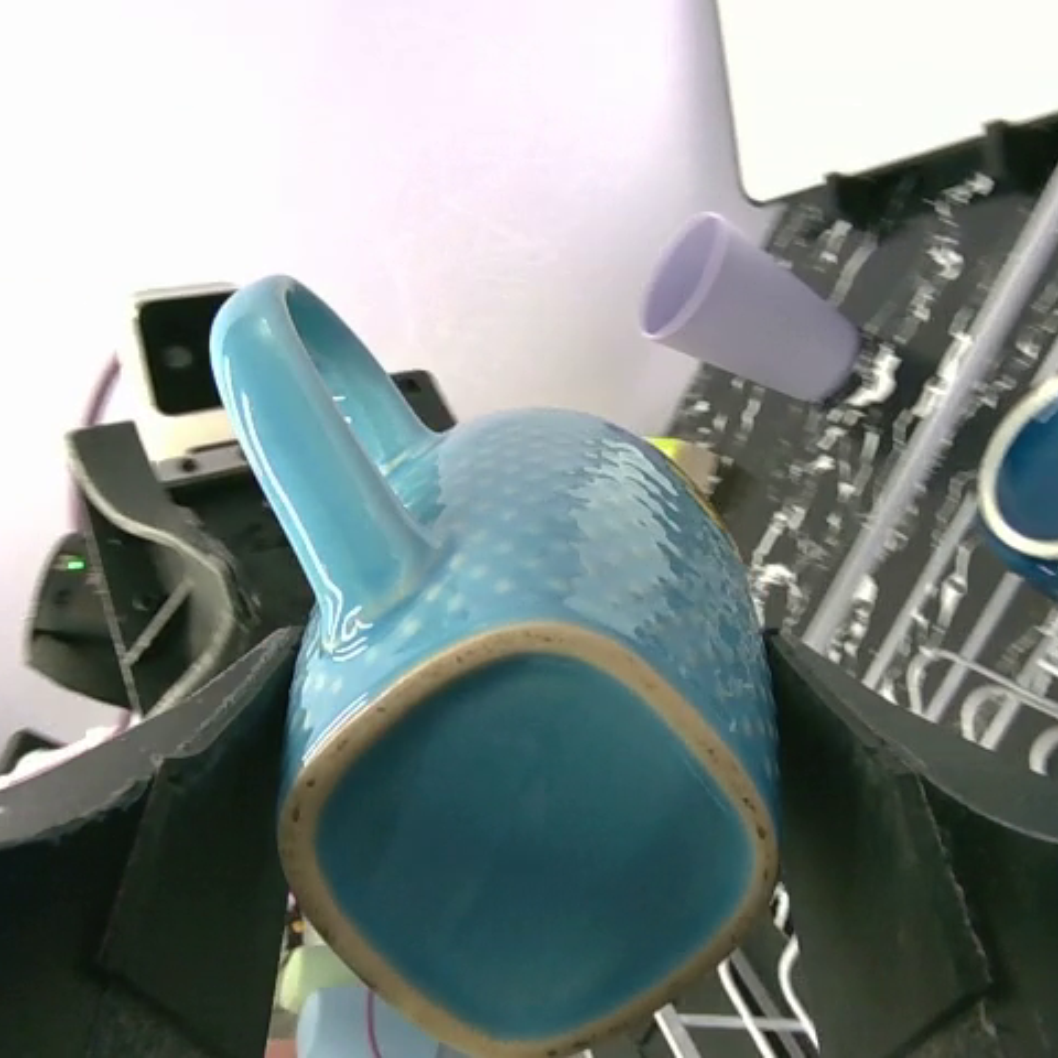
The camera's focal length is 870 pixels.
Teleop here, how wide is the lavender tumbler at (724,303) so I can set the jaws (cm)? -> 7.4 centimeters
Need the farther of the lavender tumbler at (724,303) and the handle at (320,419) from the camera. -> the lavender tumbler
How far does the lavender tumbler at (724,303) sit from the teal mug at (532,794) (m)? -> 0.471 meters
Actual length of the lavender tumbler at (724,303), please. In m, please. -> 0.143 meters
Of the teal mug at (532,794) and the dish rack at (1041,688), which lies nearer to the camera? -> the teal mug
